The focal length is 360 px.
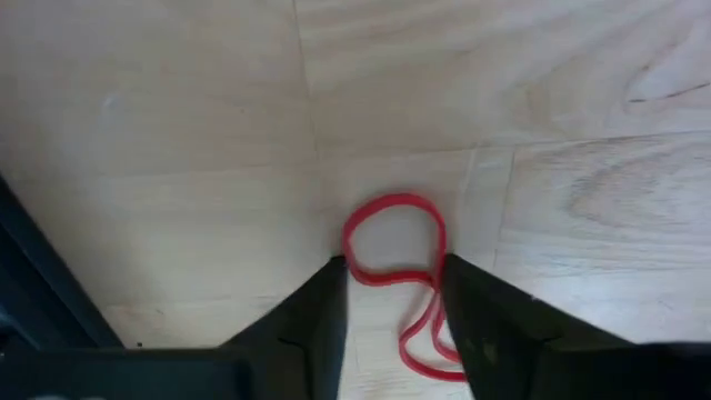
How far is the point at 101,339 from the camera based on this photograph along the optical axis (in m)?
0.115

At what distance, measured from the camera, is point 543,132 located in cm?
8.8

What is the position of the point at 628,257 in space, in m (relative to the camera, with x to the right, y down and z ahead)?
(0.086, 0.017, 0.114)

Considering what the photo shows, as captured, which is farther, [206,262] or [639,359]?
[206,262]

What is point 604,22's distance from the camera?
0.245 ft

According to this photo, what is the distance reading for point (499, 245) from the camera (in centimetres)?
10.7

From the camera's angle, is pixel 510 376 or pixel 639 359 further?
pixel 510 376

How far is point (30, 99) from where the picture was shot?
0.249 feet

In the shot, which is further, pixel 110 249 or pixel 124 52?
pixel 110 249

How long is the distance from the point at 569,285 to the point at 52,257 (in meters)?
0.157

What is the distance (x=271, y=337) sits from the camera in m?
0.060

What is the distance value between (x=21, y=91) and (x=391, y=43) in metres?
0.078

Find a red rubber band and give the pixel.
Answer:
(391,247)

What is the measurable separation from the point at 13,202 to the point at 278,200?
65 mm

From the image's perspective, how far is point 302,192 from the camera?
0.093 m

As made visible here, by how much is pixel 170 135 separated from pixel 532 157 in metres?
0.088

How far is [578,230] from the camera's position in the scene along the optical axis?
106 millimetres

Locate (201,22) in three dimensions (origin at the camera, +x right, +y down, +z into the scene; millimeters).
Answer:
(-31, -35, 70)
